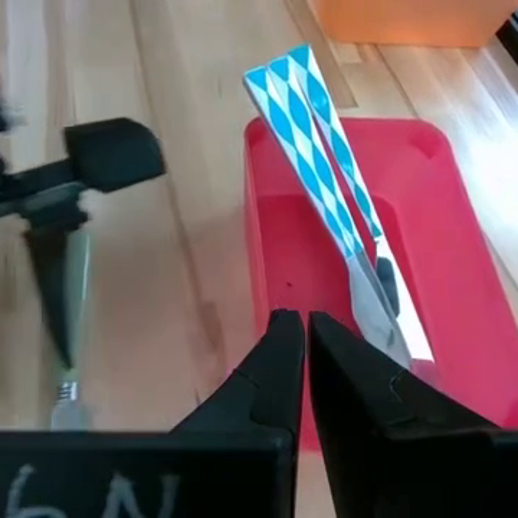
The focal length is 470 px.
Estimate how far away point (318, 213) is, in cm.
26.3
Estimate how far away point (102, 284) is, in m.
0.28
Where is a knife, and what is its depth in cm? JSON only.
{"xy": [274, 88], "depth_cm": 26.3}
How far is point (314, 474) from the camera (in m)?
0.24
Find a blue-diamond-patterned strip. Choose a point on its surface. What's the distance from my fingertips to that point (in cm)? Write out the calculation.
Where the fingertips would meet: pixel (315, 335), depth ≈ 10.9 cm
Blue-diamond-patterned strip: pixel (305, 66), depth ≈ 26.7 cm
Ahead = object depth − fingertip depth = 26.7 − 10.9 = 15.8 cm
Right of the fingertips ≈ 1.0 cm
Down from the fingertips ≈ -12.6 cm
Distance = √(ahead² + right² + down²) = √(15.8² + 1.0² + (-12.6)²) = 20.2 cm
